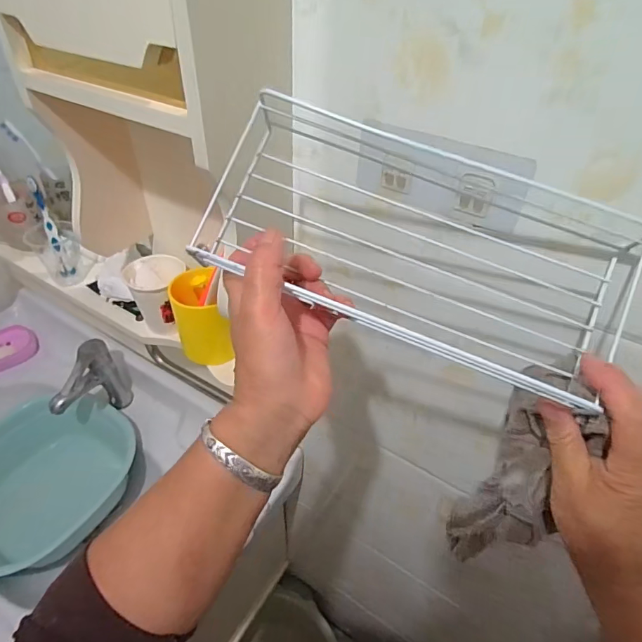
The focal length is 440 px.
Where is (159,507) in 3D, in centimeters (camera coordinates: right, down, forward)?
(-9.8, 11.3, 26.6)

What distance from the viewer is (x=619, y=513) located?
0.255 meters

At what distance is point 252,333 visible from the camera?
0.255 metres

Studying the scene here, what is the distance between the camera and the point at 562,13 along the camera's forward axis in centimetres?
25.7

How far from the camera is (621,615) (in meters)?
0.263

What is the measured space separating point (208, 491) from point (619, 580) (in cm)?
25.3

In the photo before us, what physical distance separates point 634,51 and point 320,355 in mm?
257

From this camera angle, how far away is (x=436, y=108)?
322mm

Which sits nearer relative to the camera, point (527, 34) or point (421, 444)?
point (527, 34)

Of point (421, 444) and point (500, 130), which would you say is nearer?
point (500, 130)

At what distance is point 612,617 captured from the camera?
266mm

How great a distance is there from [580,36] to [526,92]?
0.040m

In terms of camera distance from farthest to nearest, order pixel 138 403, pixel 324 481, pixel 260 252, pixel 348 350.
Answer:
pixel 138 403
pixel 324 481
pixel 348 350
pixel 260 252

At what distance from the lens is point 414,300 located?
43.4 centimetres

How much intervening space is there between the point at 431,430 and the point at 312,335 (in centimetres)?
28.8

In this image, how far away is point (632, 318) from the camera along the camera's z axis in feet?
1.083

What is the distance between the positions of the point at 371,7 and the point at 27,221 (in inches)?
24.37

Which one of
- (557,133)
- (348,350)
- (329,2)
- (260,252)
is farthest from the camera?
(348,350)

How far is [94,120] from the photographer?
0.471m

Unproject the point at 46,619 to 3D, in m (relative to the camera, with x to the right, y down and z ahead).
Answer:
(-0.161, 0.175, 0.255)

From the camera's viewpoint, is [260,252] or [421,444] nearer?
[260,252]

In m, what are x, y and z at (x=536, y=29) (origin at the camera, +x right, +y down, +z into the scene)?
(0.132, -0.179, 0.268)

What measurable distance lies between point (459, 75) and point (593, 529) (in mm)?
308
